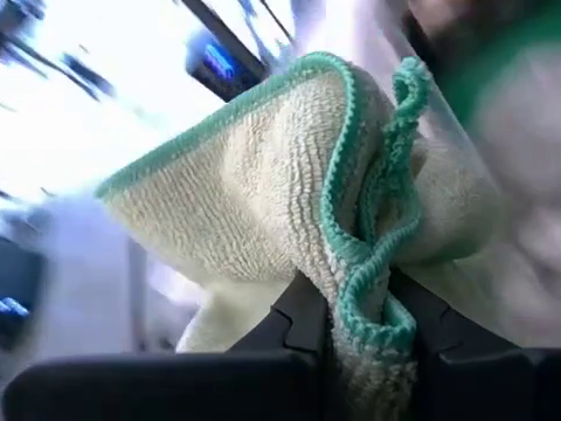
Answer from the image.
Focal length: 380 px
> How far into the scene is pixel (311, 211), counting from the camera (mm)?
88
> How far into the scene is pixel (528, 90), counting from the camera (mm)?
319
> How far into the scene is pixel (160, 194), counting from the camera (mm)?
117
